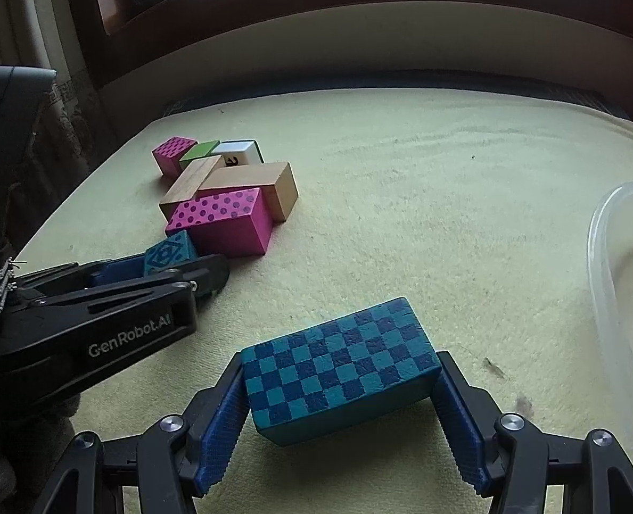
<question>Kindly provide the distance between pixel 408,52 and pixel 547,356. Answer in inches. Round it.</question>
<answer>18 inches</answer>
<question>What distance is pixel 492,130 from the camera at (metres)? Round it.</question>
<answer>0.25 metres</answer>
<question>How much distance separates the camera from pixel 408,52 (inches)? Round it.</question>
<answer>16 inches</answer>
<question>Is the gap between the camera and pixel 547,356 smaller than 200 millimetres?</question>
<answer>yes</answer>
